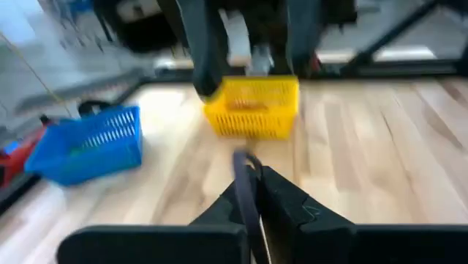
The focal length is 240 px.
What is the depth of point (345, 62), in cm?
51.1
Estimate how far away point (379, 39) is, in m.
0.458
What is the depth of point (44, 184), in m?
0.369
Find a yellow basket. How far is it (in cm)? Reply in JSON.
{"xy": [257, 116], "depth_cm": 36.0}
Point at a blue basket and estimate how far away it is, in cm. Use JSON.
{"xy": [91, 158], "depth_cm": 33.4}
